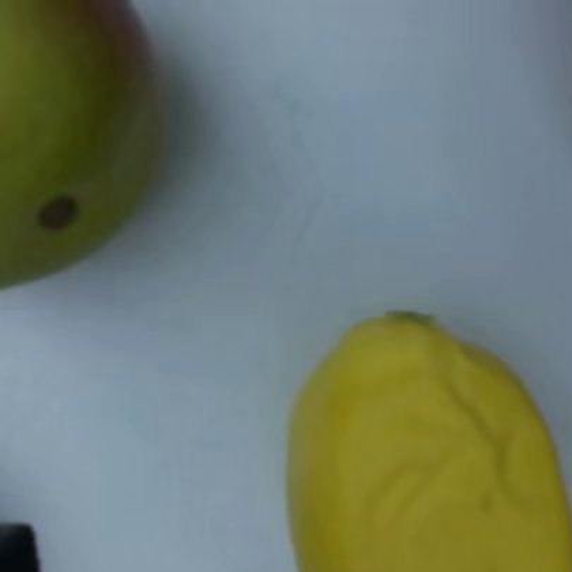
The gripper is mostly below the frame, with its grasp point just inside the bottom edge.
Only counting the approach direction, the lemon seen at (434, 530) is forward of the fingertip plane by 49 mm.
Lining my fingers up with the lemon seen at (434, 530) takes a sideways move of 17 mm to the right.
